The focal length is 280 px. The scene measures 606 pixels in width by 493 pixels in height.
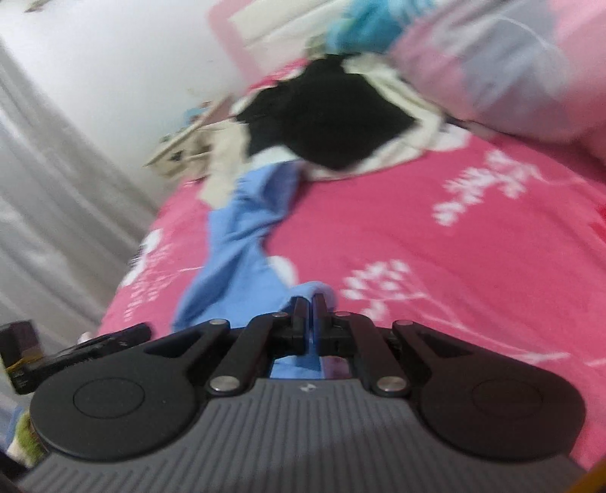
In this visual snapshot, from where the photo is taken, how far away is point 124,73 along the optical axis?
3.865 ft

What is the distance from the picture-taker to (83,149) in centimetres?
117.8

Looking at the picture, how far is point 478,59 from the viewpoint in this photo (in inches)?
8.78

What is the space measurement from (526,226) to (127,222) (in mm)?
1671

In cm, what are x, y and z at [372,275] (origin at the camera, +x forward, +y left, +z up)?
(30.0, -7.0, -4.0)

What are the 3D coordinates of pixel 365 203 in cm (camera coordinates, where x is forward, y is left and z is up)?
(37.6, -7.8, 4.8)

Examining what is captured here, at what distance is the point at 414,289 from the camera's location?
262 millimetres

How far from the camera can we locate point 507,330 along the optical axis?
0.186m

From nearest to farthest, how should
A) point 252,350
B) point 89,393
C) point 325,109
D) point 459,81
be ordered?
point 89,393
point 252,350
point 459,81
point 325,109

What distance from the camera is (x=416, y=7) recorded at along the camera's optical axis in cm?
26.2

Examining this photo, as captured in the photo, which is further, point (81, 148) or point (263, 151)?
point (81, 148)

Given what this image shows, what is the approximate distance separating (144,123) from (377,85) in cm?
158.8

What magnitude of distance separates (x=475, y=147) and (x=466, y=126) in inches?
1.33

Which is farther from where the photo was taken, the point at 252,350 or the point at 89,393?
the point at 252,350

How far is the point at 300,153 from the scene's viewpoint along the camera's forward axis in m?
0.435

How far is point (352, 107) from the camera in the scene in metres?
0.419

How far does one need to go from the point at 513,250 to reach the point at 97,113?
6.241 feet

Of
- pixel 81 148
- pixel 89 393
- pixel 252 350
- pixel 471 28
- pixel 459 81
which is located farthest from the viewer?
pixel 81 148

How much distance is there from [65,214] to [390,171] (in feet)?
5.003

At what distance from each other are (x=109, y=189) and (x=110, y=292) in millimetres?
578

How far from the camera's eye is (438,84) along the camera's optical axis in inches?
12.01

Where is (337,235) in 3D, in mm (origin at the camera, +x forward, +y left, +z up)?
(367, -39, 4)

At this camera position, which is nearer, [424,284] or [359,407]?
[359,407]
